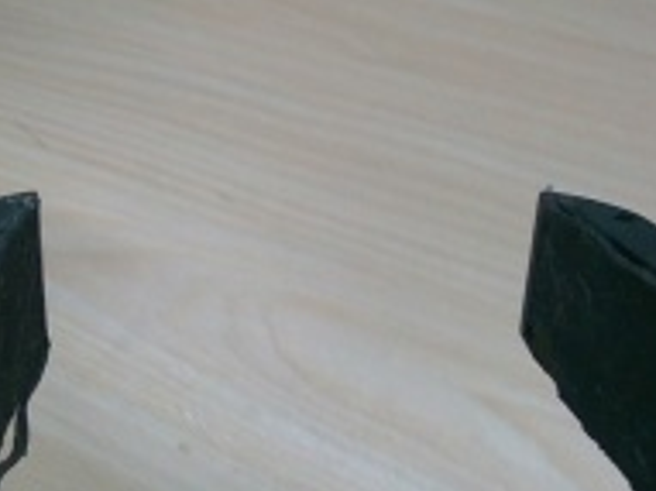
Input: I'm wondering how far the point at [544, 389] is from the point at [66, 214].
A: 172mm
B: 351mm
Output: A
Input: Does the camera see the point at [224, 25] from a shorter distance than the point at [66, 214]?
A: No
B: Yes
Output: A
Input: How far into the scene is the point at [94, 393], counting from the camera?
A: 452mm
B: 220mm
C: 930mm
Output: B
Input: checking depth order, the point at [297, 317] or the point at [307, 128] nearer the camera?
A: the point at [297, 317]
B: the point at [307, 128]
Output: A
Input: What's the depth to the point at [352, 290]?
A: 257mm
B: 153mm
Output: A
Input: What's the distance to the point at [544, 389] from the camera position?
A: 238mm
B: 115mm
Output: A
